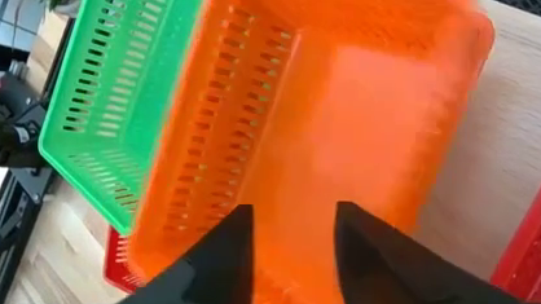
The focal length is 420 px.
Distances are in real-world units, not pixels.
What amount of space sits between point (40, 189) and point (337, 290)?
1.785ft

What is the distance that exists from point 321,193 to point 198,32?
0.106 m

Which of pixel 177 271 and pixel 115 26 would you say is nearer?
pixel 177 271

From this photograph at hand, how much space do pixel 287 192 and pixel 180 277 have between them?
17.6 cm

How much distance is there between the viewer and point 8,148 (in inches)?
21.40

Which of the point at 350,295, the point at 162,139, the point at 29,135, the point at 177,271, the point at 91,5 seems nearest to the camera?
the point at 177,271

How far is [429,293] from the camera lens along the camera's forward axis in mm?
62

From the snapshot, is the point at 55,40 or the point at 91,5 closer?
the point at 91,5

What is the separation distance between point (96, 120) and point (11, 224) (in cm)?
46.1

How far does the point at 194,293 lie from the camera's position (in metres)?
0.061

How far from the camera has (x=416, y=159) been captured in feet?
0.506

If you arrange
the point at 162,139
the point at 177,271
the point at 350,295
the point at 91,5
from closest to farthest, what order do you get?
the point at 177,271 → the point at 350,295 → the point at 162,139 → the point at 91,5

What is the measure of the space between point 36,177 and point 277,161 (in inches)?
20.32

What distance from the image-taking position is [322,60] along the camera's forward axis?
0.234 meters

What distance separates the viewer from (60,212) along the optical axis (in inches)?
24.33

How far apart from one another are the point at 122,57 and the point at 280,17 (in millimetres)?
135

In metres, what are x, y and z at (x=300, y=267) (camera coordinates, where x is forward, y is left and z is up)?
(0.232, -0.016, -0.063)

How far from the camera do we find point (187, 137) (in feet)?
0.694

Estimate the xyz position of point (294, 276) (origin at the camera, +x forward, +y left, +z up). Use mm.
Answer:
(234, -13, -69)

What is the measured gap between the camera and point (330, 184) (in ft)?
0.745

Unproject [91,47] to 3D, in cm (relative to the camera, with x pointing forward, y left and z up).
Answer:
(28.1, 12.4, 7.2)

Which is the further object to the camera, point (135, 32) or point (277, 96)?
point (135, 32)

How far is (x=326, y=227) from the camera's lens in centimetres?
22.6
